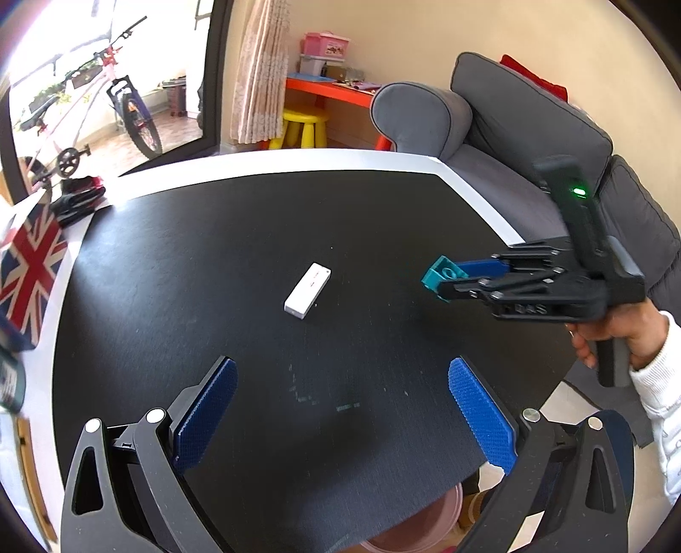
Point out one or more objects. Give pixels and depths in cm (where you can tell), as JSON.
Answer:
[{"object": "pink bin", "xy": [426, 523]}, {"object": "grey sofa", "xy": [511, 136], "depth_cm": 77.2}, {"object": "white rectangular box", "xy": [307, 290], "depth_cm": 23.1}, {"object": "brick", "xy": [441, 275], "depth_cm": 23.1}]

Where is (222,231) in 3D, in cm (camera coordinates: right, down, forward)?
(-13.8, -6.4, 27.0)

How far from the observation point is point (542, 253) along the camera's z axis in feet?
0.576

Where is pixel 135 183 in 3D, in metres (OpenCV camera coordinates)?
(-0.341, -0.172, 0.301)

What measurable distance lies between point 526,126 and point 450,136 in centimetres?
53.9

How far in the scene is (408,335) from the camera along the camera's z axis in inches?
9.25

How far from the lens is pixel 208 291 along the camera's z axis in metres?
0.221

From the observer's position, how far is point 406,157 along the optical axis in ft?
1.708

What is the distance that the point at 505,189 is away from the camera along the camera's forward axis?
0.612 metres

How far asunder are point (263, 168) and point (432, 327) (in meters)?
0.338

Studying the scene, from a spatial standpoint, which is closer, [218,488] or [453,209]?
[218,488]

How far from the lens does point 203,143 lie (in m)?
1.133

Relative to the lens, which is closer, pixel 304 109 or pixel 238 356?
pixel 238 356

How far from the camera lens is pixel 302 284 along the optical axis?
0.234 meters

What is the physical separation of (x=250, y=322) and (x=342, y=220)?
177 mm

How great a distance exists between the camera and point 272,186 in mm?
344

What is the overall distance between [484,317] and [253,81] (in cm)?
127.7

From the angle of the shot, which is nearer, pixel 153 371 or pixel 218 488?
pixel 218 488
